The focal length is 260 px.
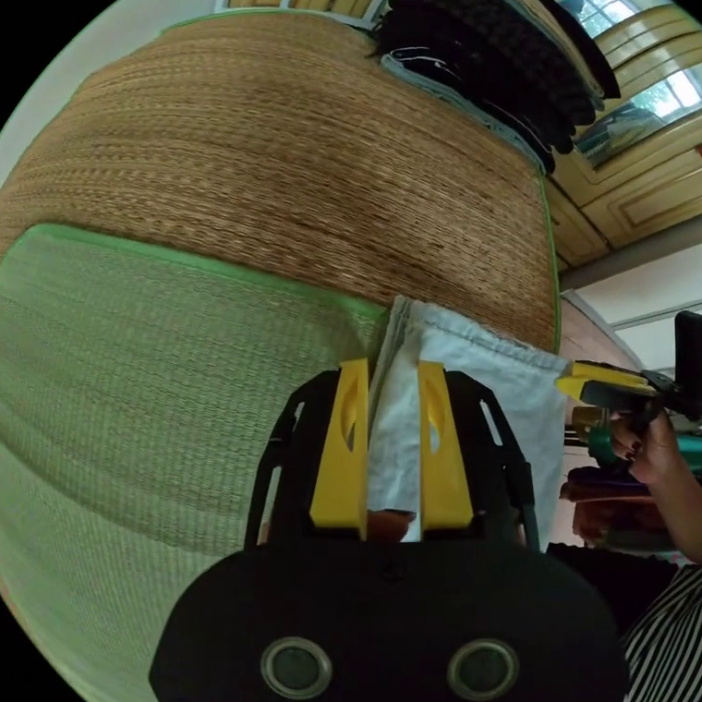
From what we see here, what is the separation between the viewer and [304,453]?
7.9cm

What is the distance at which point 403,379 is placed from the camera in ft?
0.601

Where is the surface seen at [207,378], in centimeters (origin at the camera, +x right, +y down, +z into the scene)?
(-10.4, 1.7, 17.2)

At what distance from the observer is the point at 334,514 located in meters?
0.061

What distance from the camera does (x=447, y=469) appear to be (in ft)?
0.222

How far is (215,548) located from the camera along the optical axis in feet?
0.485

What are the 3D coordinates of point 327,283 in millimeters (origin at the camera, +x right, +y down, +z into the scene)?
(-19, -54, 204)

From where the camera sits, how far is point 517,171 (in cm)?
31.5

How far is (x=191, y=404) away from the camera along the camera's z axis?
0.547ft

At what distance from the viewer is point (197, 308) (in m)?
0.177

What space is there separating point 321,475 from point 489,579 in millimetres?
53

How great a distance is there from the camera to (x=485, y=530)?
49 millimetres

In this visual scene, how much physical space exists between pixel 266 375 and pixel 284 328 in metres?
0.037

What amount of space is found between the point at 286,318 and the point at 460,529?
174 mm

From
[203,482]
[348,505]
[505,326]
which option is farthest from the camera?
[505,326]

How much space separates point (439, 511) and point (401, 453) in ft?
0.422

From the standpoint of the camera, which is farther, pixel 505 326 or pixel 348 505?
pixel 505 326

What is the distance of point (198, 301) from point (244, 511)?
15.6 cm

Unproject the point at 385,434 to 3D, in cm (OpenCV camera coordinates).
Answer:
(2.4, 6.0, 18.0)

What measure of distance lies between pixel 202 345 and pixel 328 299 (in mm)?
100

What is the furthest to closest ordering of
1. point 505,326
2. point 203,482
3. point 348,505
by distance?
point 505,326 > point 203,482 > point 348,505

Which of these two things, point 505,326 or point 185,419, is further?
point 505,326
